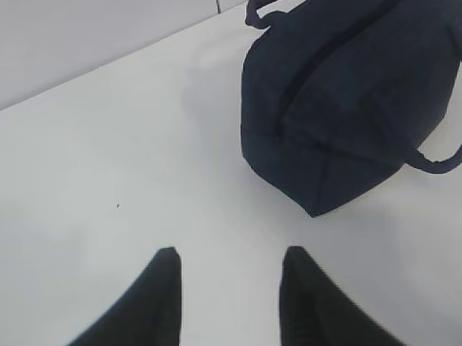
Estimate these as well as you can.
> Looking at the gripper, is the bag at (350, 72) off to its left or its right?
Right.
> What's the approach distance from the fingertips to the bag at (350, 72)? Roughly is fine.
27 cm.
